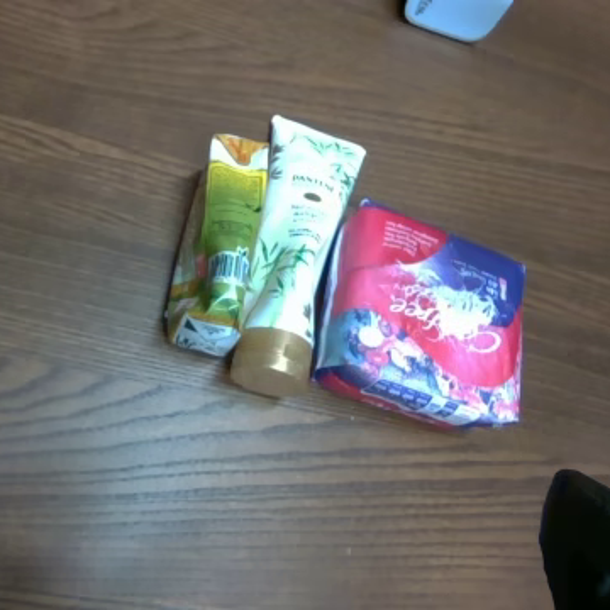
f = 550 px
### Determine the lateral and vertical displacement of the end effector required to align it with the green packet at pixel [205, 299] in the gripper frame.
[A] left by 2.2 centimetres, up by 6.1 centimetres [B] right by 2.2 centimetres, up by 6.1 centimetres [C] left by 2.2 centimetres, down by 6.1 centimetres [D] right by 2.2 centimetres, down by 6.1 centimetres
[C] left by 2.2 centimetres, down by 6.1 centimetres

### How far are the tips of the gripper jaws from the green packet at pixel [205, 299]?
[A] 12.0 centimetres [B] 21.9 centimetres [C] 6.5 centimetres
[B] 21.9 centimetres

